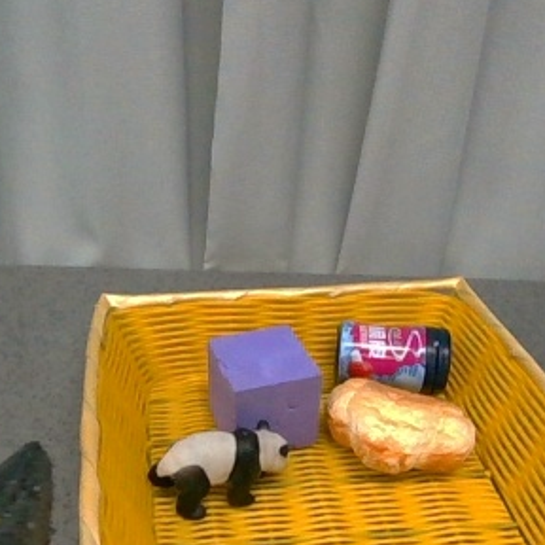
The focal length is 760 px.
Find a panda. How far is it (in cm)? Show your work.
Pixel: (203, 460)
Opposite edges: (209, 431), (230, 504)
Size in pixels = √((230 - 209)² + (504 - 431)²) = 76 px
Real size ≈ 4.7 cm
Depth = focal length · real size / size in pixels = 760 · 4.7 / 76 = 47.0 cm
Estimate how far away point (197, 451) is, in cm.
43.5
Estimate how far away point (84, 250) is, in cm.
70.1
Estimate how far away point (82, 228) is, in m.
0.690
